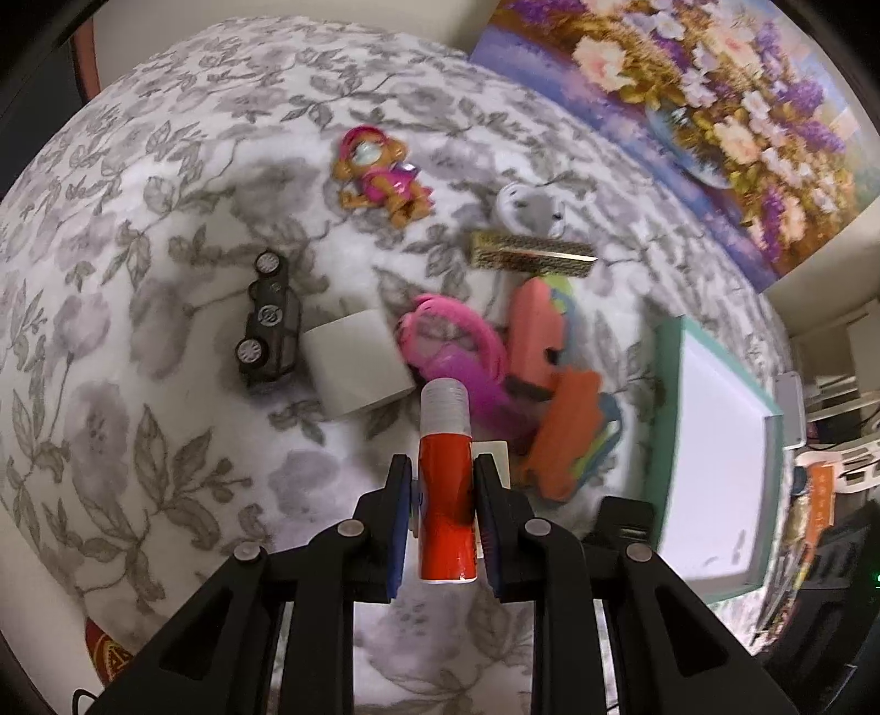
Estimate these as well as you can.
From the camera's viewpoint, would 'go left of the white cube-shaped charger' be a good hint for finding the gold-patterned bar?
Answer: no
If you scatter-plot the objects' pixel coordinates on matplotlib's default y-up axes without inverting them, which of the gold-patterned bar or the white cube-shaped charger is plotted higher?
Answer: the white cube-shaped charger
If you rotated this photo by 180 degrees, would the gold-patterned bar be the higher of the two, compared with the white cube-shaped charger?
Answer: no
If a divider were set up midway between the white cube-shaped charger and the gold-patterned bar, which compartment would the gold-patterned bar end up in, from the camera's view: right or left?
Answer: right
